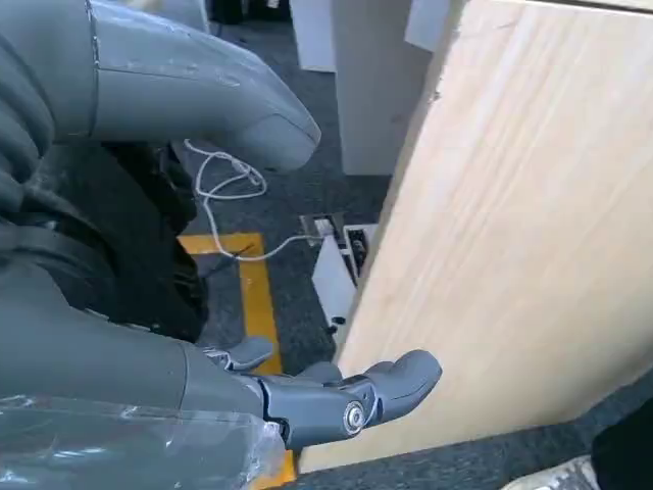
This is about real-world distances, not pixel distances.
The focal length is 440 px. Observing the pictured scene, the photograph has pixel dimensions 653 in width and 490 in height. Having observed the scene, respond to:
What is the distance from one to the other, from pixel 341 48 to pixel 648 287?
0.798 meters

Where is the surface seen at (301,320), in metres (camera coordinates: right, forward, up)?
(-0.052, 0.908, -0.155)

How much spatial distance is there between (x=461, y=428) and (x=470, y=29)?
662 mm

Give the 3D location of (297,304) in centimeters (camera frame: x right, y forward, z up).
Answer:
(-6.2, 93.3, -12.6)

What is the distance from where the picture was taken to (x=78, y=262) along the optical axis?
0.279 metres

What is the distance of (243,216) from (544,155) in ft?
2.772

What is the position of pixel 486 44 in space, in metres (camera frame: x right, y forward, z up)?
(0.085, 0.234, 0.106)

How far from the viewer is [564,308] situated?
48.6 cm

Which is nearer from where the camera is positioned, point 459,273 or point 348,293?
point 459,273

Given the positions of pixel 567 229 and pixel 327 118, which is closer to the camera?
pixel 567 229

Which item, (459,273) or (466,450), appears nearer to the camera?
(459,273)

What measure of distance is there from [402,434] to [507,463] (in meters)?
0.239

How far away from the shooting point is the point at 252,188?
1159 mm

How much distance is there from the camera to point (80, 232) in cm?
29.9

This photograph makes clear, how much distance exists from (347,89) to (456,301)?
2.674ft

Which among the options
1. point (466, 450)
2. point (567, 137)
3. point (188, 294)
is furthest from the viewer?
point (466, 450)

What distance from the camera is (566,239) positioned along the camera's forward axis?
388 mm

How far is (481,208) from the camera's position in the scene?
0.332 m

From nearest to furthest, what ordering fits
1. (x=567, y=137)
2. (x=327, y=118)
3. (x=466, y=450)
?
(x=567, y=137) < (x=466, y=450) < (x=327, y=118)

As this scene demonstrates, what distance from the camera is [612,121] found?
297 mm

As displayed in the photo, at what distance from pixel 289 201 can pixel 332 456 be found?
0.654m

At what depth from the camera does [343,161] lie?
4.183ft

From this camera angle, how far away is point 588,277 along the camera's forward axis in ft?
1.458
